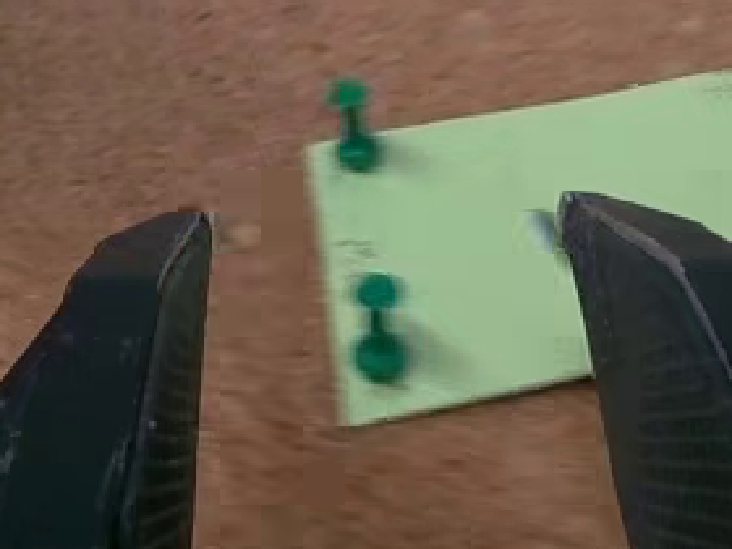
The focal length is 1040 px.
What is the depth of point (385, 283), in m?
0.140
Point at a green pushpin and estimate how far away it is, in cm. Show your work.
Position in the image: (382, 356)
Endpoints: (380, 273), (380, 382)
Size in the image = 382 − 273 = 109 px
Actual size ≈ 1.4 cm
Depth = focal length × actual size / size in the image = 1040 × 1.4 / 109 = 13.4 cm
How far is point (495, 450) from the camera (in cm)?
12.6
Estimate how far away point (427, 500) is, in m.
0.123
